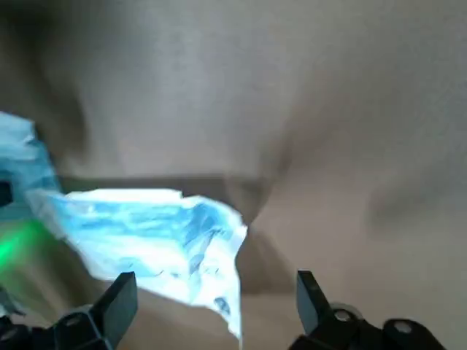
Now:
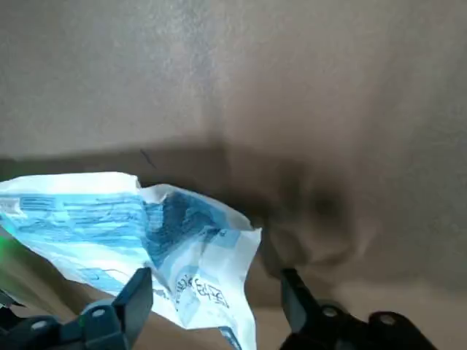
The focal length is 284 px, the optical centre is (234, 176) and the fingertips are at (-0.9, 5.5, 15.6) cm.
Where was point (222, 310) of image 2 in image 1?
[219, 282]
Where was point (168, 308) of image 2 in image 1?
[181, 289]
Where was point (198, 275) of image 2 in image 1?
[204, 261]
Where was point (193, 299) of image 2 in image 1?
[199, 279]
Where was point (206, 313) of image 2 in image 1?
[208, 287]
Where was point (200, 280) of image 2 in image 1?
[205, 264]
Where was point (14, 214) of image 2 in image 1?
[84, 214]
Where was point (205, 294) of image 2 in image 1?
[208, 273]
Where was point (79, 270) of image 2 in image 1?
[116, 261]
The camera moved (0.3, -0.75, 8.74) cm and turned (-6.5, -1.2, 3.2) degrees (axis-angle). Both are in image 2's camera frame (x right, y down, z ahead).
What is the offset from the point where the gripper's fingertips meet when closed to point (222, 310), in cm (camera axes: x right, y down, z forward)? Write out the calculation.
In image 1: (219, 282)
Lens distortion: small
With the camera's turn undone = (219, 282) rotated by (6.5, 1.2, -3.2) degrees = (230, 247)
Shift in y = 247 - 310 = -63 px
Pixels from centre = 247 - 176 = 71 px
Depth = (focal length * move down - pixels from centre * move ahead) / shift = (284 * (-0.75) - 71 * 8.74) / (-63) = (-213 - 620.54) / (-63) = -833.54 / (-63) = 13.2 cm
Right of the camera = (x - centre x) * depth / focal length = (222 - 234) * 13.2 / 284 = -0.6 cm
Down from the camera = (y - centre y) * depth / focal length = (310 - 176) * 13.2 / 284 = 6.2 cm
Offset = (right, down, depth) - fingertips = (-0.6, 6.2, 13.2) - (-0.9, 5.5, 15.6) = (0.3, 0.7, -2.4) cm
Between the fingers? yes
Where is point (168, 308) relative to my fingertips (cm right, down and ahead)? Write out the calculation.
In image 1: (181, 289)
Lens distortion: small
With the camera's turn undone = (181, 289) rotated by (6.5, 1.2, -3.2) degrees = (194, 255)
Shift in y = 255 - 308 = -53 px
Pixels from centre = 255 - 176 = 79 px
Depth = (focal length * move down - pixels from centre * move ahead) / shift = (284 * (-0.75) - 79 * 8.74) / (-53) = (-213 - 690.46) / (-53) = -903.46 / (-53) = 17.0 cm
Right of the camera = (x - centre x) * depth / focal length = (168 - 234) * 17.0 / 284 = -4.0 cm
Down from the camera = (y - centre y) * depth / focal length = (308 - 176) * 17.0 / 284 = 7.9 cm
Offset = (right, down, depth) - fingertips = (-4.0, 7.9, 17.0) - (-0.9, 5.5, 15.6) = (-3.1, 2.4, 1.4) cm
Between the fingers? no
